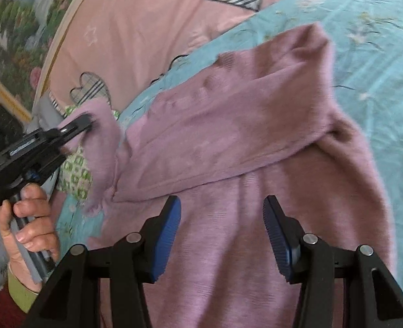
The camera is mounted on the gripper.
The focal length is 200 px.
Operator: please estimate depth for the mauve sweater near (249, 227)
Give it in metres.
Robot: Around 0.178 metres.
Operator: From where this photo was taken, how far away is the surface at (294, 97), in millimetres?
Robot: Somewhere near 194 millimetres.
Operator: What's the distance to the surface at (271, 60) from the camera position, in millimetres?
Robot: 254 millimetres from the camera.
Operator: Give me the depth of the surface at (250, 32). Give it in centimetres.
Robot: That's 34.6 centimetres.
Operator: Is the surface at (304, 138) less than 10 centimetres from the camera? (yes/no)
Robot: no
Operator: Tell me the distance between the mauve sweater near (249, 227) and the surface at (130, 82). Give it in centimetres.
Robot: I'd say 57.1 centimetres.
